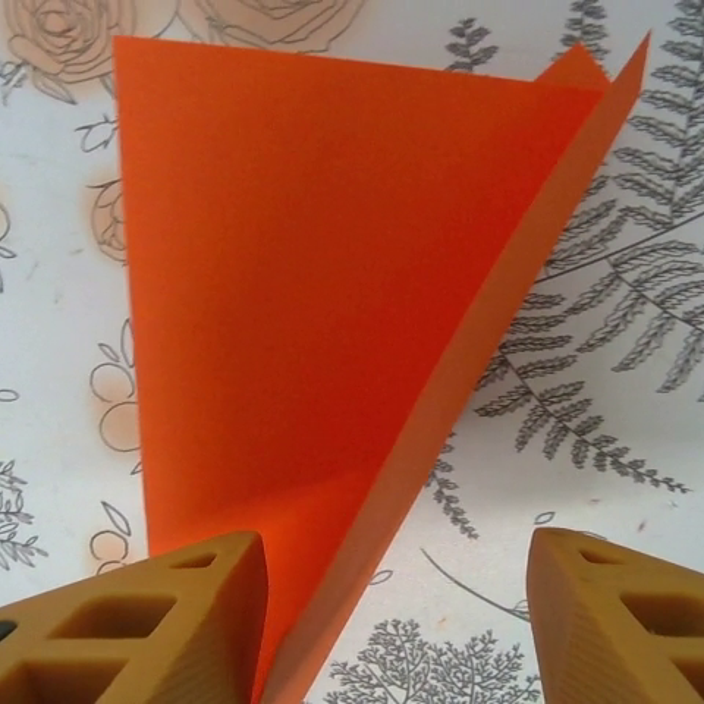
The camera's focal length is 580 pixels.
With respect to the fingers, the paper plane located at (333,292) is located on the left.
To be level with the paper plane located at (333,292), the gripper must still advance 1.3 in.
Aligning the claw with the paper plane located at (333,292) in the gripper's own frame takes 0.5 in left and 1.3 in up.
